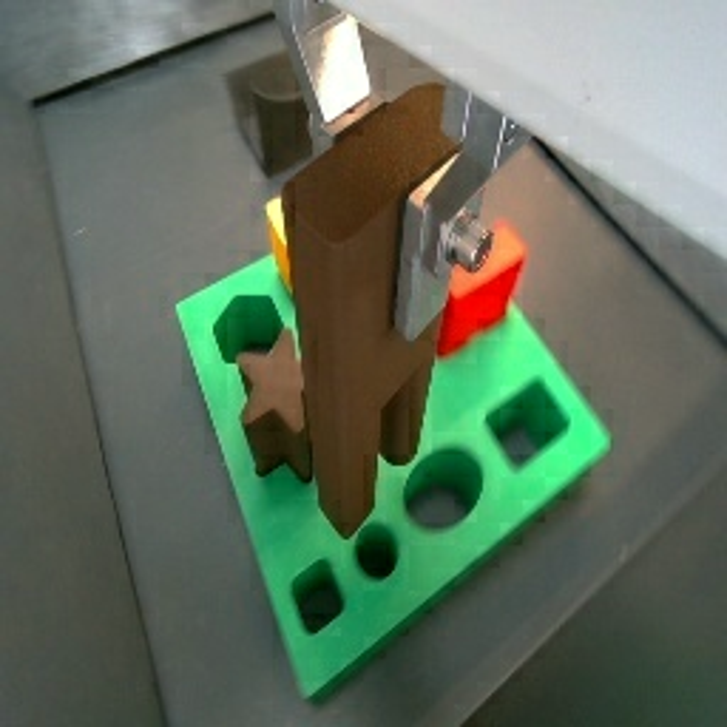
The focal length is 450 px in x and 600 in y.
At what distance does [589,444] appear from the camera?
0.297 metres

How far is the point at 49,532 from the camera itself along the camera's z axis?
27.8cm

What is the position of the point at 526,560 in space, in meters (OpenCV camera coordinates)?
(0.121, 0.103, 0.312)

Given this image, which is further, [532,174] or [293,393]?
[532,174]

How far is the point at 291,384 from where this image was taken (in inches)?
10.00

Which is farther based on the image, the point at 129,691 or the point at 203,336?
the point at 203,336

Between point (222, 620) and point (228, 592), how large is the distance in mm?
14

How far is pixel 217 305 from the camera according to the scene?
0.341 m

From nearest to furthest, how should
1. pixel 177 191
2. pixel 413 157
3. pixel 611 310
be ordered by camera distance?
pixel 413 157 → pixel 611 310 → pixel 177 191

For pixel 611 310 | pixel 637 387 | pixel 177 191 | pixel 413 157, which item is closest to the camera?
pixel 413 157

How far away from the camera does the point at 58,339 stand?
363mm

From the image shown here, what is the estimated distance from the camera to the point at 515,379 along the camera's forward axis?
317 millimetres

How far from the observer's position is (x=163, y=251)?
432 mm

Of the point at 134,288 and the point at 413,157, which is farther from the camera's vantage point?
the point at 134,288

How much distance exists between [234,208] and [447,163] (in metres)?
0.371

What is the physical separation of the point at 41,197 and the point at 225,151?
186 millimetres

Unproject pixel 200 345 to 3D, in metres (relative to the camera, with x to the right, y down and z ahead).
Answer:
(-0.114, -0.012, 0.326)

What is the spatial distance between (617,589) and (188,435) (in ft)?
1.041

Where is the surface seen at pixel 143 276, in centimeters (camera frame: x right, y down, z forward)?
(-20.0, -6.4, 41.7)

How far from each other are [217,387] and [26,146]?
351mm

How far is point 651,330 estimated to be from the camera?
0.397 m

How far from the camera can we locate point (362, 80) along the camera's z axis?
13.8cm

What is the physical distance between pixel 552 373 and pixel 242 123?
0.390 m
